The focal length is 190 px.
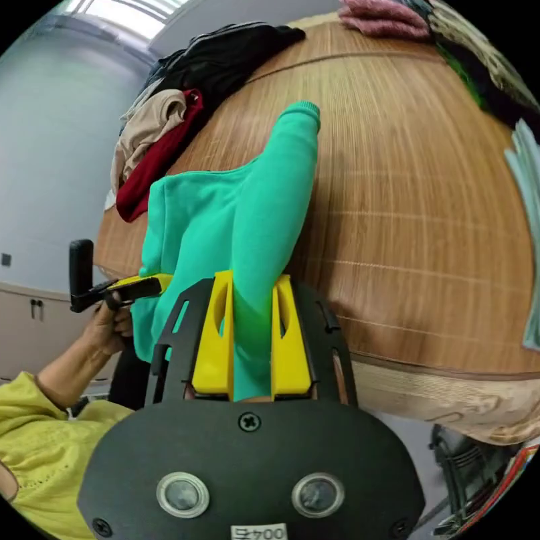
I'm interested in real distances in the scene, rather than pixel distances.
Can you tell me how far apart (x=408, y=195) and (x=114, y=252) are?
1198 mm

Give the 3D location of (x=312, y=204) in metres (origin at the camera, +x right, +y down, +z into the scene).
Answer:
(0.075, -0.113, 0.306)

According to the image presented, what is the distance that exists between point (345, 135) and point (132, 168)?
3.272ft

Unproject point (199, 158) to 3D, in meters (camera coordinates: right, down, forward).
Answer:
(-0.229, -0.374, 0.530)

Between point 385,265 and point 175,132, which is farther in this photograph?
point 175,132

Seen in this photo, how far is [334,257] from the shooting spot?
0.27 metres

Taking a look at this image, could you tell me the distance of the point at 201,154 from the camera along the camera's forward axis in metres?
0.53

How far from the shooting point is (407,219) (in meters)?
0.23

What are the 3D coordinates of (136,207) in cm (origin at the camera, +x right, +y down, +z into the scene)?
(-62.3, -30.6, 70.6)

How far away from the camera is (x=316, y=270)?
0.28 meters

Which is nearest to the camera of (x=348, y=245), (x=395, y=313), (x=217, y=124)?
(x=395, y=313)

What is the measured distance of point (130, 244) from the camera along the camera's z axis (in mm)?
682

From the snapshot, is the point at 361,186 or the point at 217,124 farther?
the point at 217,124

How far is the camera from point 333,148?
1.000 feet

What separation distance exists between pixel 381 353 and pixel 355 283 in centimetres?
10.3

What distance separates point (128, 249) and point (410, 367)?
98.9 centimetres

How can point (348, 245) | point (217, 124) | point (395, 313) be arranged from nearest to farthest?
point (395, 313) → point (348, 245) → point (217, 124)

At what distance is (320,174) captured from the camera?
12.14 inches

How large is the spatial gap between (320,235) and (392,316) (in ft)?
0.53

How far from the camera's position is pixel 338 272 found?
0.864ft

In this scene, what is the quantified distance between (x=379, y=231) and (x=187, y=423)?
0.29 m

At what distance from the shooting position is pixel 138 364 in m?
0.41
